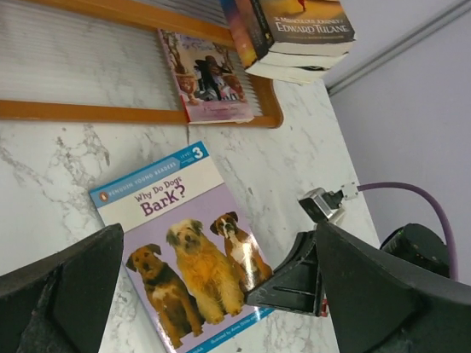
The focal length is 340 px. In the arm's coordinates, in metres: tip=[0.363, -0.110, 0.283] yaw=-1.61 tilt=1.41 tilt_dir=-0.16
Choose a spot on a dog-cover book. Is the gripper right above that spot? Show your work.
Dog-cover book: pixel (194, 257)
Going straight down, the gripper lands at: (64, 308)
Gap right in the image ~ 0.120 m
Gap up in the image ~ 0.062 m
Image right, in the arm's axes = (cos(yaw), sin(yaw)) = (cos(-1.61), sin(-1.61)) = (-0.039, -0.999)
Image up, in the arm's axes = (-sin(yaw), cos(yaw)) = (0.999, -0.039)
Move = gap right * image right + gap up * image up = 0.120 * (-0.039, -0.999) + 0.062 * (0.999, -0.039) = (0.057, -0.122) m
Target = tip + move = (0.363, -0.110) + (0.057, -0.122) = (0.420, -0.232) m
Length of the move = sqrt(0.057**2 + (-0.122)**2) = 0.135 m
Lined up (within 0.02 m)? 0.135 >= 0.02, so no
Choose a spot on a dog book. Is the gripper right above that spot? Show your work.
Dog book: pixel (211, 90)
Going straight down, the gripper lands at: (64, 308)
Gap right in the image ~ 0.146 m
Gap up in the image ~ 0.345 m
Image right, in the arm's axes = (cos(yaw), sin(yaw)) = (cos(-1.61), sin(-1.61)) = (-0.039, -0.999)
Image up, in the arm's axes = (-sin(yaw), cos(yaw)) = (0.999, -0.039)
Move = gap right * image right + gap up * image up = 0.146 * (-0.039, -0.999) + 0.345 * (0.999, -0.039) = (0.339, -0.159) m
Target = tip + move = (0.363, -0.110) + (0.339, -0.159) = (0.702, -0.269) m
Length of the move = sqrt(0.339**2 + (-0.159)**2) = 0.374 m
Lined up (within 0.02 m)? 0.374 >= 0.02, so no
